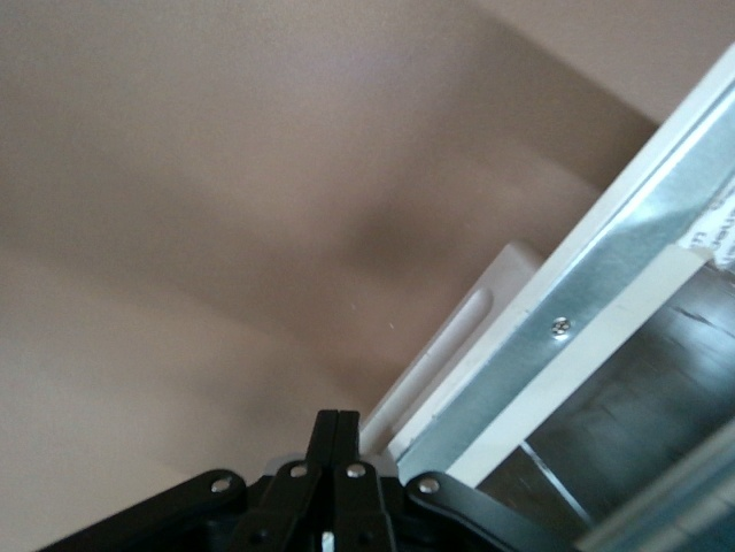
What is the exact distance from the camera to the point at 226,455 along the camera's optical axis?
267mm

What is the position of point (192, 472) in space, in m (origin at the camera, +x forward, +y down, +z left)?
(0.274, 0.122, 0.112)

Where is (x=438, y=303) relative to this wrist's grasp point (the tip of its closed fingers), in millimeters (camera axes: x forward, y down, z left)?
(65, -40, -42)

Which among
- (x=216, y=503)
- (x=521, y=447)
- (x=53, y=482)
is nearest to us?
(x=216, y=503)

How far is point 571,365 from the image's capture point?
13.0cm

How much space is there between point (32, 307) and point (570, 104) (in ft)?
0.94

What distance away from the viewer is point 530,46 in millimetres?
176

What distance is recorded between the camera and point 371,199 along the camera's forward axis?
0.20 metres

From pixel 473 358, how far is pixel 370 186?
102 mm

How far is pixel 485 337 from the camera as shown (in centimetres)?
12.8

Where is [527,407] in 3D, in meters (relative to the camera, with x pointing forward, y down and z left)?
(0.135, 0.040, -0.048)

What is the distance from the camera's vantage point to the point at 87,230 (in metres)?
0.22

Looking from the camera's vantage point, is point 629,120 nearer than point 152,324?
Yes

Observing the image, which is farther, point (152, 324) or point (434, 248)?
point (152, 324)

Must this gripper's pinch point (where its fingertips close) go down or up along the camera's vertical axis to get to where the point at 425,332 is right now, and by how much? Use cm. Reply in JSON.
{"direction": "up", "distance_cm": 2.5}

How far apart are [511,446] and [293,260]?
5.06 inches

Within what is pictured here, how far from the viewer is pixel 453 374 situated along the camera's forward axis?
132mm

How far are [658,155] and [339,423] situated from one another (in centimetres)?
11.3

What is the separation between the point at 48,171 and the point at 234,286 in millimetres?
102

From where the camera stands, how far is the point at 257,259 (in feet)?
0.71

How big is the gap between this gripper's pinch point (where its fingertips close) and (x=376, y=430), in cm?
4.9

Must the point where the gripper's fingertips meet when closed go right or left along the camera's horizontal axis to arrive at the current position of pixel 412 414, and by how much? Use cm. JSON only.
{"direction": "right", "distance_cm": 2.3}

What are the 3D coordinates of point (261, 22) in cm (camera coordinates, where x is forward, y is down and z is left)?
(17.9, -10.4, 4.6)

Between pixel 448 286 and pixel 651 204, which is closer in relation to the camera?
pixel 651 204

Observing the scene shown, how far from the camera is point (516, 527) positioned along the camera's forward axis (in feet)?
0.29

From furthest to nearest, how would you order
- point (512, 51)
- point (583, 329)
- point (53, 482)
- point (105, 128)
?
point (53, 482), point (105, 128), point (512, 51), point (583, 329)

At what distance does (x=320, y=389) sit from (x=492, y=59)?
0.18 meters
